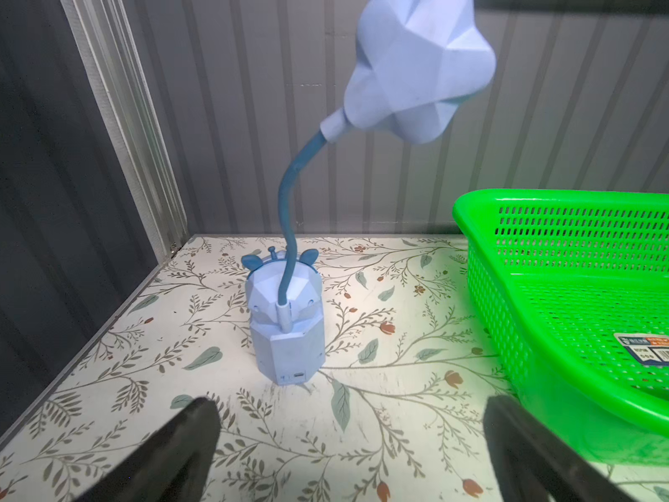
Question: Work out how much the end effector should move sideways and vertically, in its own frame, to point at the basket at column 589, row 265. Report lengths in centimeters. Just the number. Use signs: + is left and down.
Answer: (-29.4, 8.3)

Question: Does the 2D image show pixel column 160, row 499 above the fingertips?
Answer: no

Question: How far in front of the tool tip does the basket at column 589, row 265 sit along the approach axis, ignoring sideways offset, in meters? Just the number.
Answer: 0.235

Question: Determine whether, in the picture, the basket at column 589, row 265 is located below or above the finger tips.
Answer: above

